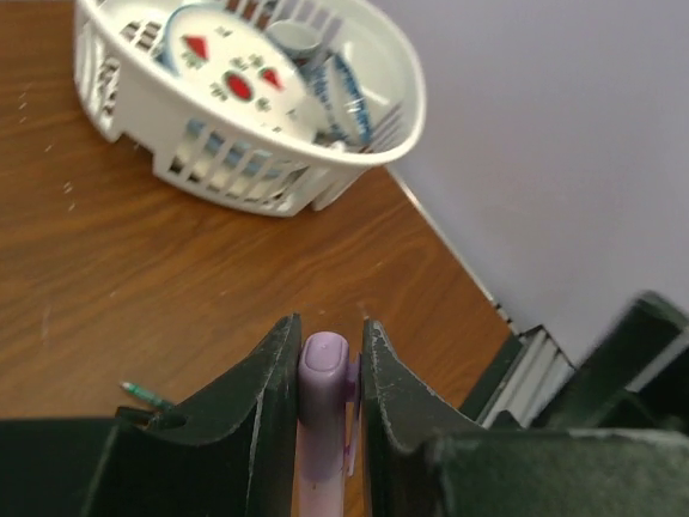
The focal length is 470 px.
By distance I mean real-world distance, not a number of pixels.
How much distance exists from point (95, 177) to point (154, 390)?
0.747ft

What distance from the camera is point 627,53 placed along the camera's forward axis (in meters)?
0.548

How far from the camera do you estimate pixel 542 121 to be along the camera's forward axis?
640mm

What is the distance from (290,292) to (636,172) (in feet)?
1.546

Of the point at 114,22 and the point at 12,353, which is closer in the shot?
the point at 12,353

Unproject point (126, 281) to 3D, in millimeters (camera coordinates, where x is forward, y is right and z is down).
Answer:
(450, -209, 22)

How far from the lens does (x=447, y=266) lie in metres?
0.722

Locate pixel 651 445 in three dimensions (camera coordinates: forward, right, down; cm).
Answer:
(3.2, 2.2, 1.3)

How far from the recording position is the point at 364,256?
635 millimetres

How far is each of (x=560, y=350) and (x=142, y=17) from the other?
2.599 ft

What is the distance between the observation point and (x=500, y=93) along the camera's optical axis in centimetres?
66.1

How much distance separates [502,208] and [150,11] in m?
0.574

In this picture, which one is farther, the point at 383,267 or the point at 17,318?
the point at 383,267

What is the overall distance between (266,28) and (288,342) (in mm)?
610

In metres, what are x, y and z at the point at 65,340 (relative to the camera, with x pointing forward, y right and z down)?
(0.400, -0.237, 0.070)

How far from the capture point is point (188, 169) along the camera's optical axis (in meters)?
0.486

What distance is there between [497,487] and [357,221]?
0.632 m

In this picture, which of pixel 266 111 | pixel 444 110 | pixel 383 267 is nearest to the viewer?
pixel 266 111

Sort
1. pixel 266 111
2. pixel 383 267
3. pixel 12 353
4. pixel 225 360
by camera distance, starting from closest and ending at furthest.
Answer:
pixel 12 353, pixel 225 360, pixel 266 111, pixel 383 267

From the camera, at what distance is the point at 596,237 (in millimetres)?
655

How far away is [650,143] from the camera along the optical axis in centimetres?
56.9

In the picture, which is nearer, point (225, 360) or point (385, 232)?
point (225, 360)

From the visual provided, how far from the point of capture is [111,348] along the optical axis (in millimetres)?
416
